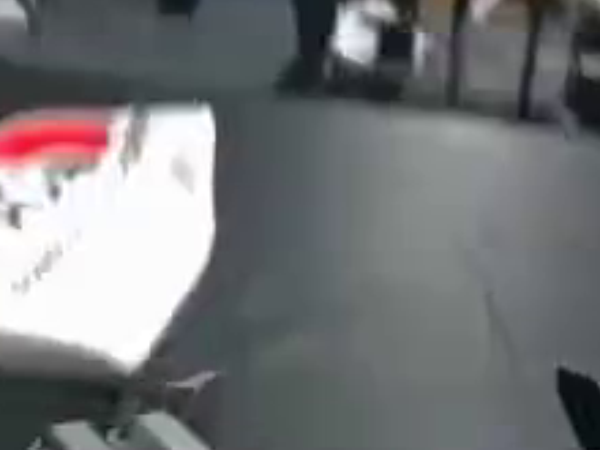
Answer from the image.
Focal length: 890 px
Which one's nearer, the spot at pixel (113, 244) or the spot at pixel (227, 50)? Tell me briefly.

The spot at pixel (113, 244).

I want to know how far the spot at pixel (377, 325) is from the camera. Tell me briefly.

Somewhere near 16.5 inches.

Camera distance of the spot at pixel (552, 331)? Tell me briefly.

I'd estimate 17.0 inches.

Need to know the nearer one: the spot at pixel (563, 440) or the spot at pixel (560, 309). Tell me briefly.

the spot at pixel (563, 440)

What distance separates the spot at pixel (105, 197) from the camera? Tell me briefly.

Roughly 18.5 inches.

